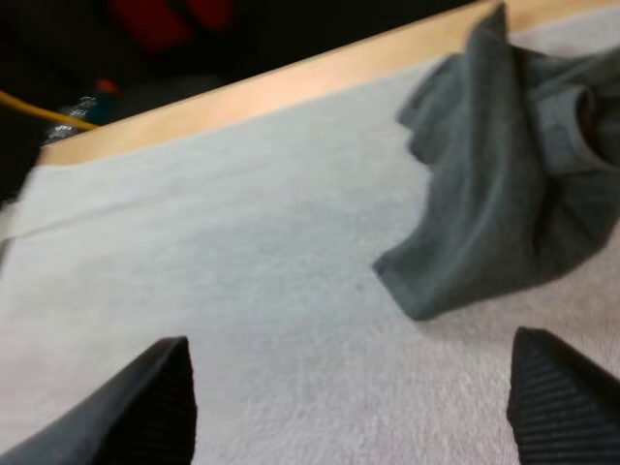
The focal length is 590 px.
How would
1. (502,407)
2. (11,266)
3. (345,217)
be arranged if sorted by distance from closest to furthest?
(502,407) → (345,217) → (11,266)

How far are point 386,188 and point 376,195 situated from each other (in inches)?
0.40

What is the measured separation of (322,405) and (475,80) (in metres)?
0.258

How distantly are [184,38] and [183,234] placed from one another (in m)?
0.865

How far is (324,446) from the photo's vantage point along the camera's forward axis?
1.398ft

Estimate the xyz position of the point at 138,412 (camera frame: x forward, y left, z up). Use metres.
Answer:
(0.087, 0.026, -0.025)

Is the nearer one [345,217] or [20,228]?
[345,217]

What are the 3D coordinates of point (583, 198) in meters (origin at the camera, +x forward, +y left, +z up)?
(0.385, -0.173, 0.028)

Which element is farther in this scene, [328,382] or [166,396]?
[328,382]

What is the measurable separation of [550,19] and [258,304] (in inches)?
13.47

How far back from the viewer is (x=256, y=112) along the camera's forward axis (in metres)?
0.644

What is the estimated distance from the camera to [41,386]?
605 millimetres

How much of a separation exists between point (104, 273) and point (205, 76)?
0.758 meters

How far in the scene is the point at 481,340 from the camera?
0.407 metres

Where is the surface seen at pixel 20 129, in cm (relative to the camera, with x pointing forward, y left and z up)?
(111.1, 55.3, 20.9)

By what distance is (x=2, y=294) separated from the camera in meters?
0.722

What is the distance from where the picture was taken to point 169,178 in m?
0.668

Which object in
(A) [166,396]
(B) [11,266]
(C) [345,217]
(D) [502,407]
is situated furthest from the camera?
(B) [11,266]

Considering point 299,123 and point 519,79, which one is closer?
point 519,79

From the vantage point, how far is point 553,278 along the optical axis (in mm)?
397

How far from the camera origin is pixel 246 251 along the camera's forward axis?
21.91 inches

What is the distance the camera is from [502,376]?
1.274ft

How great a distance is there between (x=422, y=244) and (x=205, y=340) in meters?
0.224
